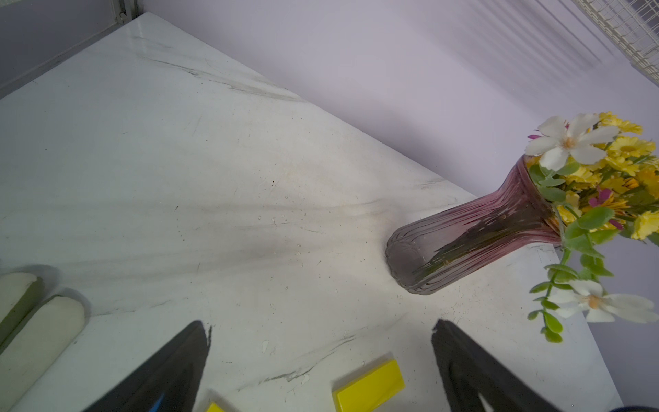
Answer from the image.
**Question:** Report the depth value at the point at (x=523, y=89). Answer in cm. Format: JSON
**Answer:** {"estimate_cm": 44}

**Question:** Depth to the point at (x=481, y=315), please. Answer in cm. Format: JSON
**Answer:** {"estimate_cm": 43}

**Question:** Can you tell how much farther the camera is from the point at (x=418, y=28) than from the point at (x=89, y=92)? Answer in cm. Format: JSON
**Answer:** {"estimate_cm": 9}

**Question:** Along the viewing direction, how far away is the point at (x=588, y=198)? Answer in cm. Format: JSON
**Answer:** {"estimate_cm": 19}

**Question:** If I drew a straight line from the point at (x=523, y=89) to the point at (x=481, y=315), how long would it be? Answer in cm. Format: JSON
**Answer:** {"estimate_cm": 40}

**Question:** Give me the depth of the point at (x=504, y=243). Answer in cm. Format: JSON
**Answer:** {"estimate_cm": 26}

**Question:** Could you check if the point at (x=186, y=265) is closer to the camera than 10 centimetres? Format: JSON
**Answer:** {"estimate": false}

